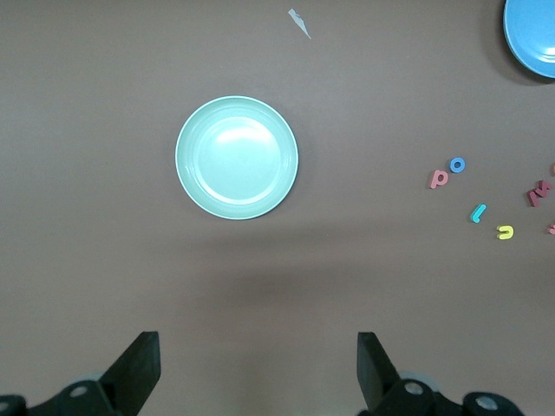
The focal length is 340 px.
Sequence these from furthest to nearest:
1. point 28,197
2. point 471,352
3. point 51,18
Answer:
point 471,352, point 28,197, point 51,18

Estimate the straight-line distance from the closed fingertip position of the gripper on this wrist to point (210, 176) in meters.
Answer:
0.430

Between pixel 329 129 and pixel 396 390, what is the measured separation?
492mm

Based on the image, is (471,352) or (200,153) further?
(471,352)

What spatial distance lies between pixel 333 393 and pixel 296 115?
1.683 ft

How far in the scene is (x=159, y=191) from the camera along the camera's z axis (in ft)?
1.879

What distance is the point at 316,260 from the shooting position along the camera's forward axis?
1.938 feet

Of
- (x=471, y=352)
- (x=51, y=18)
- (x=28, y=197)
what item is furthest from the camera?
(x=471, y=352)

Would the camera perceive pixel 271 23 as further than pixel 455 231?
No

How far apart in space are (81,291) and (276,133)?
1.471ft

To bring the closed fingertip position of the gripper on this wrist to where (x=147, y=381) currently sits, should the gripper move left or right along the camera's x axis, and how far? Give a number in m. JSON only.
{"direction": "left", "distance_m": 0.044}

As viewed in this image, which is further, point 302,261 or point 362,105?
point 302,261

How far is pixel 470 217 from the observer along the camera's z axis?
57.9cm

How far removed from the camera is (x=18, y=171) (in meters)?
0.568

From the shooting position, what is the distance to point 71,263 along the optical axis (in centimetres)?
59.4

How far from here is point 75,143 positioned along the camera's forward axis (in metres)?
0.560

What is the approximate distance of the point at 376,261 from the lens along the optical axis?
0.591m

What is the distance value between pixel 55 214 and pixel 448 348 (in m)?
0.746

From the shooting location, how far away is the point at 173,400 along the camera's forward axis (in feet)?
2.088

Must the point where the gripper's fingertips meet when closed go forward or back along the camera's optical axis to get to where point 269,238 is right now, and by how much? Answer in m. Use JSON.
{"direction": "forward", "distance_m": 0.421}

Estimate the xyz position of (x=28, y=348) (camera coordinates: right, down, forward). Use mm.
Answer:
(-469, 255, 620)

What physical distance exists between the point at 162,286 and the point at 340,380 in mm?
372

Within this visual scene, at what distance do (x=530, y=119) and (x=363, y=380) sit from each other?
607mm

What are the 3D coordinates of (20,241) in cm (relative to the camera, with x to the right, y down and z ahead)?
(-45.9, 5.2, 58.7)

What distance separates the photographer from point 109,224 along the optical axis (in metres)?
0.582

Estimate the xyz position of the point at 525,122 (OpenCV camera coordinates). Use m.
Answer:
(0.407, -0.148, 0.553)

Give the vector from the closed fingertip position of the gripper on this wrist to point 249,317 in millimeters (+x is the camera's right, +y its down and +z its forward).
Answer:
(-46, 129, 444)
